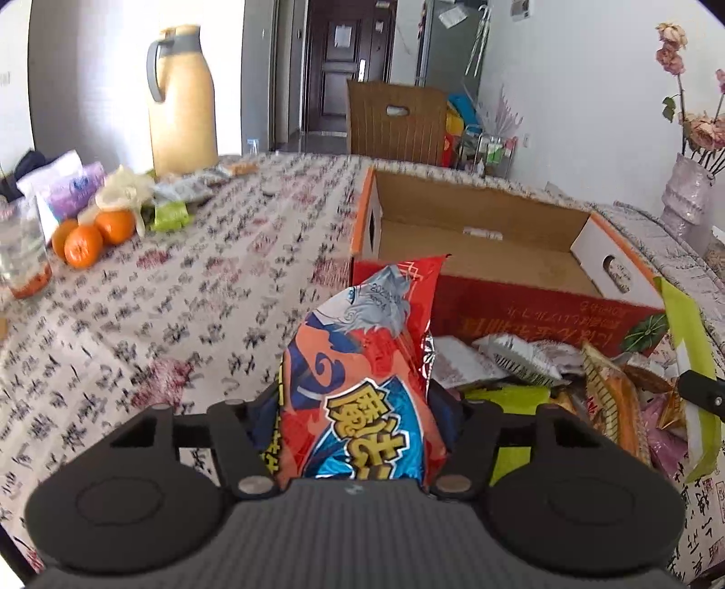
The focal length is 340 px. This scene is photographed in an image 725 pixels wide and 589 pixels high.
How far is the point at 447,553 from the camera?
0.04m

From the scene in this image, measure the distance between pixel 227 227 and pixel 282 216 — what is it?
0.07 m

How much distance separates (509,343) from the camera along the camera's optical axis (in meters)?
0.20

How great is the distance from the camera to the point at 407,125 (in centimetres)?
110.5

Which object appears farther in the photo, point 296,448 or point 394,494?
point 296,448

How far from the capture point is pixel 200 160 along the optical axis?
1.835ft

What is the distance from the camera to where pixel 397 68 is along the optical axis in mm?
3696

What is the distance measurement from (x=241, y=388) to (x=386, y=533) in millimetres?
189

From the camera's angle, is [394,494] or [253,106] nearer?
[394,494]

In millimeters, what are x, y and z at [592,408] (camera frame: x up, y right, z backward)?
(-72, 161, -183)

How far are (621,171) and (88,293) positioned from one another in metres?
1.46

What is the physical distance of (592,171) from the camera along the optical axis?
3.481ft

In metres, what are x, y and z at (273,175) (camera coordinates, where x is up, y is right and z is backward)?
(0.228, -0.149, -0.563)

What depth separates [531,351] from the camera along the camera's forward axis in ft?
0.64

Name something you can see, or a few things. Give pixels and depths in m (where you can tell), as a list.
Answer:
- yellow thermos jug [181,100]: 0.470 m
- glass [23,254]
- open red cardboard box [476,218]: 0.420 m

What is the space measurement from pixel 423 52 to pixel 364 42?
1836mm

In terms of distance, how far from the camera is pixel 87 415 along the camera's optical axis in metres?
0.17

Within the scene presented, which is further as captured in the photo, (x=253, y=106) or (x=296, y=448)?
(x=253, y=106)
